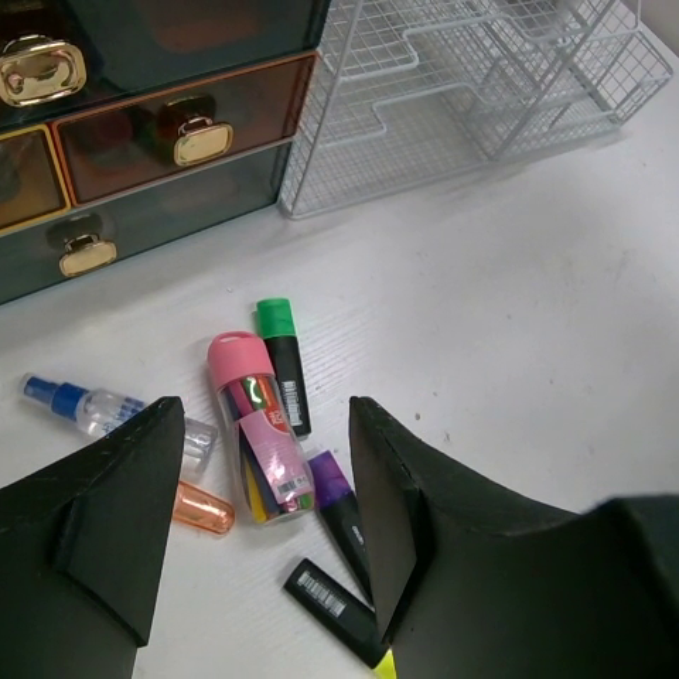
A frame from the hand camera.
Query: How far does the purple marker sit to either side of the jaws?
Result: Right by 4.2 cm
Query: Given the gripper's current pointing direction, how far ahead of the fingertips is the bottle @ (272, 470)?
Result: Roughly 7.3 cm
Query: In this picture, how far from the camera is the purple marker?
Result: Roughly 36.4 cm
